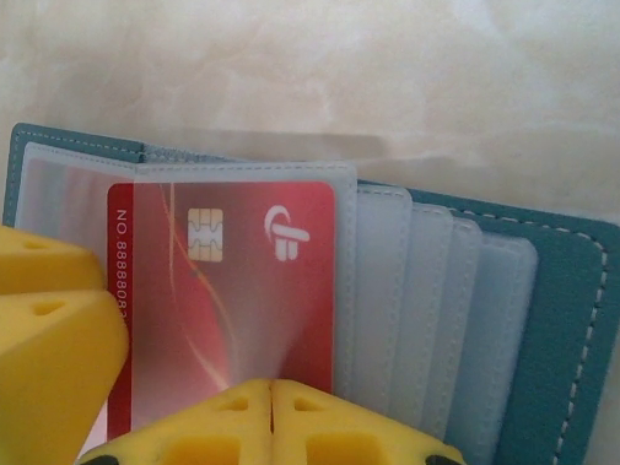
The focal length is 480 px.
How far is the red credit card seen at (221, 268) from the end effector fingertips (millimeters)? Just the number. 29
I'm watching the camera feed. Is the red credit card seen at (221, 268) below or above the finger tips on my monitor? above
